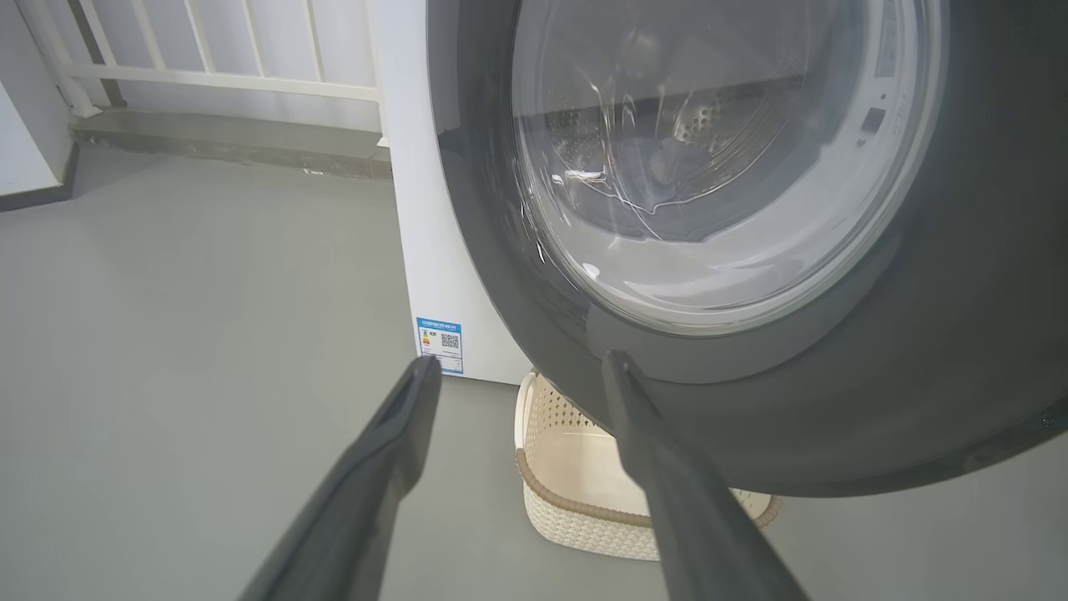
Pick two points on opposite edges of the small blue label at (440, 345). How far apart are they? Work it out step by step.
True size ≈ 6.0 cm
Edge pixels: (419, 345), (461, 345)
Size in pixels = 461 − 419 = 42 px
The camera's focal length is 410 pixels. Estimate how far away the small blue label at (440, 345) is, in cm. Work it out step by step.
Distance from the camera = focal length × true size / size in pixels = 410 × 6.0 / 42 = 58.6 cm
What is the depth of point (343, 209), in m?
0.933
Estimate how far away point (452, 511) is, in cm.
47.2
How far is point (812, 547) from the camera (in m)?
0.476
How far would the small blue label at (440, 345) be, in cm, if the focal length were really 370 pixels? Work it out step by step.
Distance from the camera = focal length × true size / size in pixels = 370 × 6.0 / 42 = 52.9 cm
